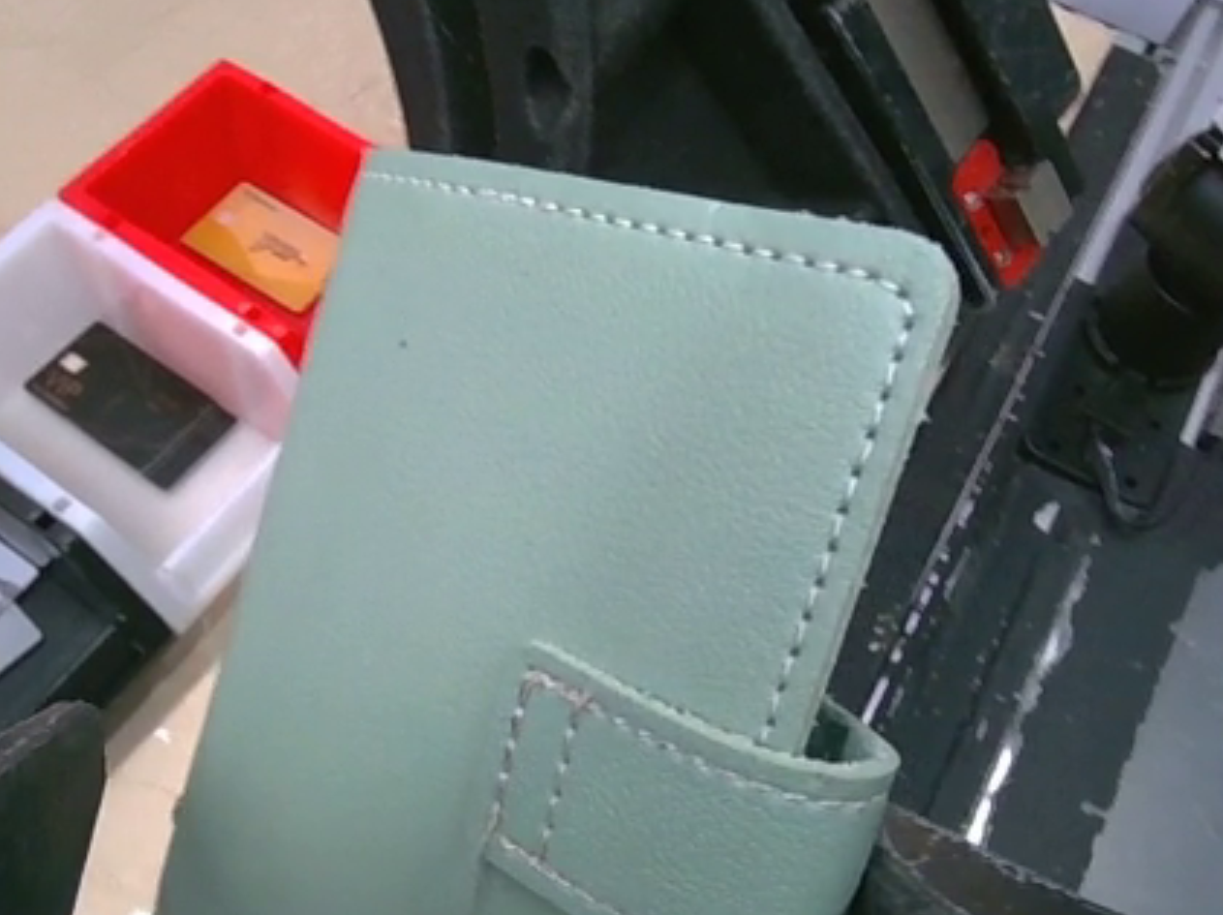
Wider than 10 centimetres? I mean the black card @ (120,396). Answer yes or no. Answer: No.
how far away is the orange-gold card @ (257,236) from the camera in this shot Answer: About 62.3 centimetres.
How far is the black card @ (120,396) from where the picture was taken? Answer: About 57.5 centimetres.
